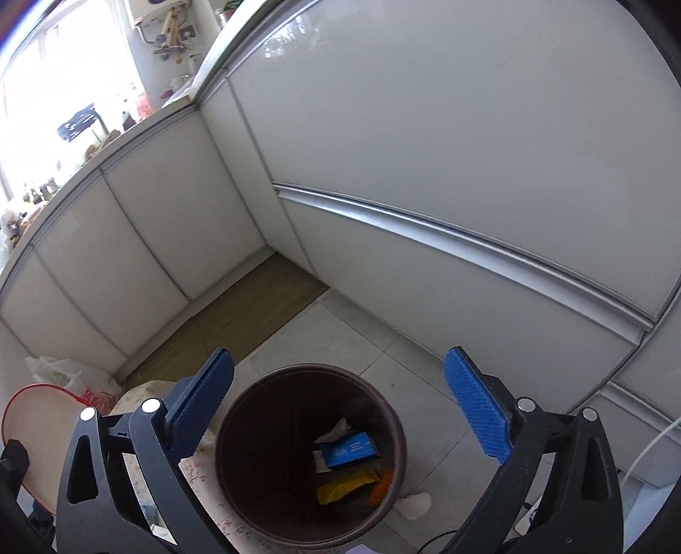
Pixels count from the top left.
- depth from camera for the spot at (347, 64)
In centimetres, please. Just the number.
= 21.8
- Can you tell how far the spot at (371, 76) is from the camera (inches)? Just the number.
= 8.3
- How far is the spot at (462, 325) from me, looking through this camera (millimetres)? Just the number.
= 366
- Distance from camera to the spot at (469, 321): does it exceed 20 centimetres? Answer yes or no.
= Yes.
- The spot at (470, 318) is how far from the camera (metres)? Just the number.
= 0.340
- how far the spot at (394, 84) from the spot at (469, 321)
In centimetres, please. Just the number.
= 32.1
